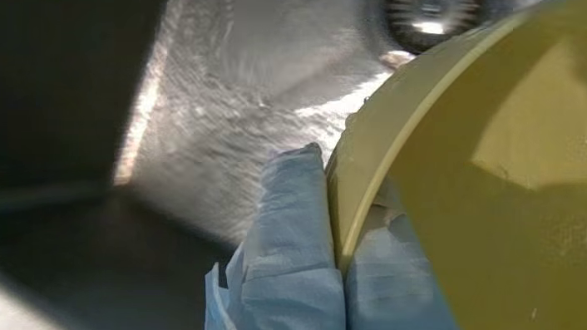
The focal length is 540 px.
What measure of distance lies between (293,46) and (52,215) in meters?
0.257

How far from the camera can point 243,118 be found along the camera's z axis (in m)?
0.502

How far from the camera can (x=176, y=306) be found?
0.374 meters

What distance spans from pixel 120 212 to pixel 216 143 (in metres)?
0.111

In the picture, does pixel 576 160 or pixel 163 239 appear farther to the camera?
pixel 163 239

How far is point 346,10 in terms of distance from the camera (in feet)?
1.570

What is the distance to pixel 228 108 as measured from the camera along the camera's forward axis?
0.507 m

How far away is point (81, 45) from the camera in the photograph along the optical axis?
0.453 meters

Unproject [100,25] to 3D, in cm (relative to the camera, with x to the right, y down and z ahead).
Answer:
(-16.7, -12.0, 46.5)

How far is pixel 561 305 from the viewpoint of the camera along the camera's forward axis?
0.613 ft

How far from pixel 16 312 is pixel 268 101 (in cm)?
27.3

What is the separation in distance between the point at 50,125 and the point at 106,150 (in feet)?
0.250

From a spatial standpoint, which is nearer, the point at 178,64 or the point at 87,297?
the point at 87,297

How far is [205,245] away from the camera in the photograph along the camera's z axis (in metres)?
0.486

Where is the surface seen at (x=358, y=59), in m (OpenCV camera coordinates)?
(0.056, -0.091, 0.473)

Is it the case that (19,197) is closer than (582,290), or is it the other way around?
(582,290)

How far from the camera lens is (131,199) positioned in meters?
0.530

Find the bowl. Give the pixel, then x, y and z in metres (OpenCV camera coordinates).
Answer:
(573, 229), at (0.094, 0.022, 0.182)
